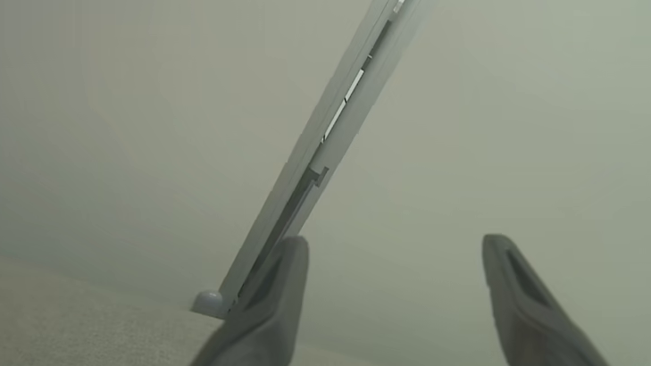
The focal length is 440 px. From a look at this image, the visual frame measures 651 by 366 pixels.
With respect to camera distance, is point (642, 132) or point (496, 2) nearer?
point (496, 2)

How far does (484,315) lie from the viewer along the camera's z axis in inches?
32.81

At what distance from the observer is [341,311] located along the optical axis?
788mm

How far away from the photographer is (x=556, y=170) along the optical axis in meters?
0.751

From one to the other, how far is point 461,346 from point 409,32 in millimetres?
614

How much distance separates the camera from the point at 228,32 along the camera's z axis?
61.8 centimetres

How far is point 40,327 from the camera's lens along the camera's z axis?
0.336 meters

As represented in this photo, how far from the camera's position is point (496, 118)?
708mm

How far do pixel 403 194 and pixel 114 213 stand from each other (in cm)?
42.9

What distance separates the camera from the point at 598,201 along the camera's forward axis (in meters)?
0.783

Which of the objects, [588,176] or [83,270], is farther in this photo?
[588,176]

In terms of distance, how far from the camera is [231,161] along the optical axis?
0.672m

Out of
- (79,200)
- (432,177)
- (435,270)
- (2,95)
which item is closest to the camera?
(2,95)

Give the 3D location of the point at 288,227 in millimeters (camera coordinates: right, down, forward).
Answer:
(-56, 72, 723)

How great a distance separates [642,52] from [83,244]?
3.107 feet

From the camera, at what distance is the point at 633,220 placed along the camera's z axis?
0.807m

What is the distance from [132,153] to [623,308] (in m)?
1.013

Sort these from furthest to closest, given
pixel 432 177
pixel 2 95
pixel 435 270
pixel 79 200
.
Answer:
pixel 435 270 > pixel 432 177 > pixel 79 200 > pixel 2 95

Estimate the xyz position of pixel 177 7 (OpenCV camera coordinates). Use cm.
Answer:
(-18.2, -21.8, 60.2)

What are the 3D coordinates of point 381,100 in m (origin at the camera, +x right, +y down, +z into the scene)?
(0.087, -0.126, 0.679)

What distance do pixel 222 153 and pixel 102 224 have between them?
0.644 ft

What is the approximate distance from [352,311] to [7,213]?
527 mm

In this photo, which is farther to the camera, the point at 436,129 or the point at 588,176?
the point at 588,176
